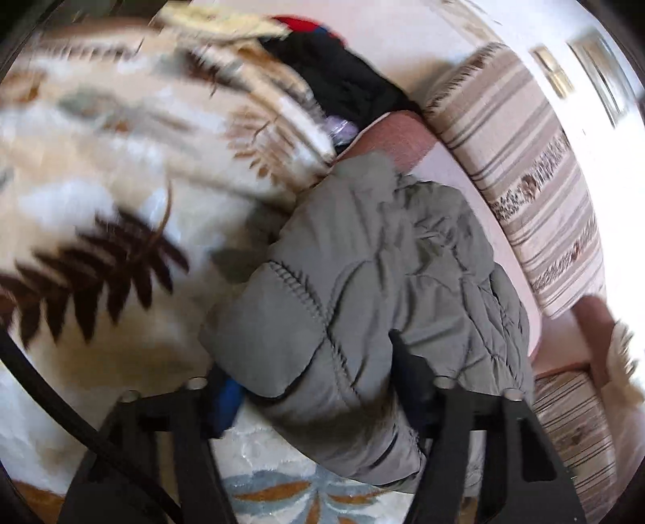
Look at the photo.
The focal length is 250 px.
Tell me how far into the scene the point at (161, 186) sits, measured from the camera.
0.134 m

depth from camera for the point at (360, 101)
0.420 m

Depth of the point at (235, 233) from the viewer?
0.179 m

Check if the point at (146, 159) is closer to camera than the point at (279, 182). Yes or no?
yes

Between the point at (215, 149) and the point at (327, 318), which is nearer the lens?
the point at (327, 318)

Estimate the distance that separates the point at (235, 233) and the point at (215, 149).
0.103 m

Between the point at (146, 159) and the point at (279, 182), how far is it?
0.152 m

how far is it the point at (360, 101) to the point at (161, 186)
0.447 m

